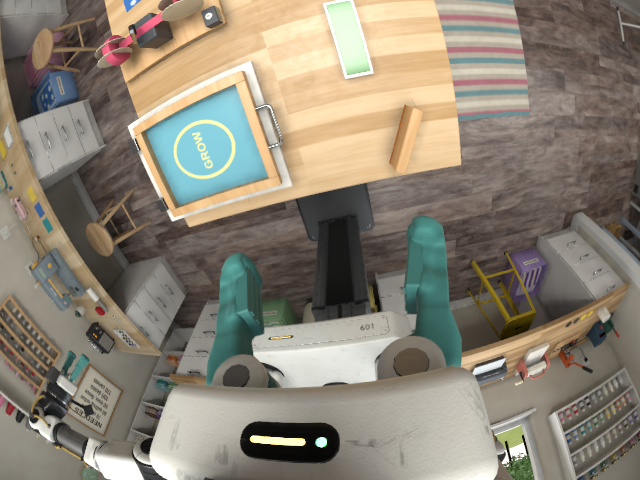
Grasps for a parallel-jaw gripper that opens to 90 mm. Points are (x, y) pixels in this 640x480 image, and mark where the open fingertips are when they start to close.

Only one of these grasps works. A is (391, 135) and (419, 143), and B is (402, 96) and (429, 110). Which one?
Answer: A

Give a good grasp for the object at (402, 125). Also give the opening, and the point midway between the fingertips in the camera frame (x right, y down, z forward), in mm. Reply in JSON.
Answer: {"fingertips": [[389, 140], [421, 137]], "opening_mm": 80, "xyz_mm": [201, -237, 555]}

